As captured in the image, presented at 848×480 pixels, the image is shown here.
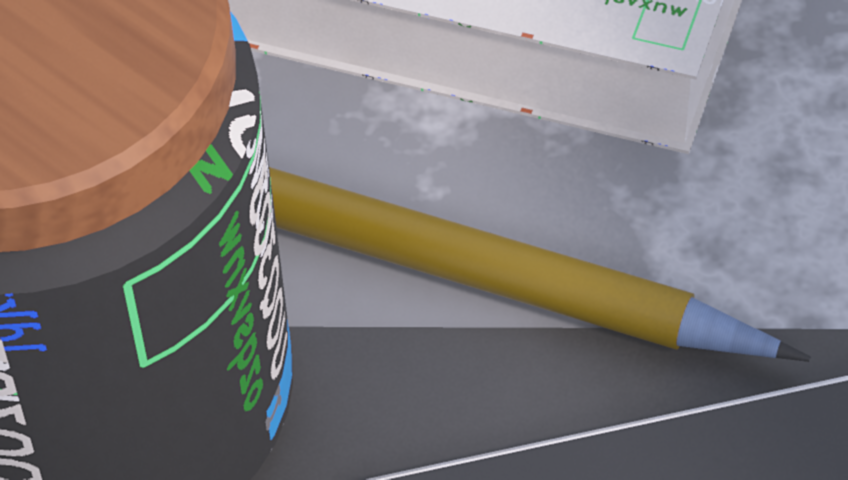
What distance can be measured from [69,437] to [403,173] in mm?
123

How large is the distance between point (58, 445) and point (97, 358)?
2.6cm

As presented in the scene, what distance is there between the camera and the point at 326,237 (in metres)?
0.498

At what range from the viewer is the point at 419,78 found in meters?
0.531

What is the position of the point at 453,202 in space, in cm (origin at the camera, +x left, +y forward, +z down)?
(-0.6, 51.2, -0.8)

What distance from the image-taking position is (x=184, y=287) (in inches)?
15.88

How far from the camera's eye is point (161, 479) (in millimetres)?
439

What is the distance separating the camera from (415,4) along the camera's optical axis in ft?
1.681

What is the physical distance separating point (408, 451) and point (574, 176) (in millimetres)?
78

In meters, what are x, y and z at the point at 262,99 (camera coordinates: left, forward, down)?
(0.036, 0.531, -0.031)

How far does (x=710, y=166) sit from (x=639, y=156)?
1.5 cm

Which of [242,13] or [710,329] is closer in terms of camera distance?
[710,329]

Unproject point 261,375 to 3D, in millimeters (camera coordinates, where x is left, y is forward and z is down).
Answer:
(30, 447, 25)

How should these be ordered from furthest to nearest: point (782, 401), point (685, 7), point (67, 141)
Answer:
point (685, 7) > point (782, 401) > point (67, 141)

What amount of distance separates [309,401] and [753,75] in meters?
0.129

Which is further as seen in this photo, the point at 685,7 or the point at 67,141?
the point at 685,7

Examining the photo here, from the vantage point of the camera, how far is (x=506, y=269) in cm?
48.6

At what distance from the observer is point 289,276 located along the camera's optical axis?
0.501 meters

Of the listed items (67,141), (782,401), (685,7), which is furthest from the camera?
(685,7)

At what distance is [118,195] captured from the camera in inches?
14.98

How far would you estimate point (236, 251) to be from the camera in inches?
16.26

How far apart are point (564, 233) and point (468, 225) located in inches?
0.81

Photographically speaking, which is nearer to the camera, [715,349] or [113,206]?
[113,206]
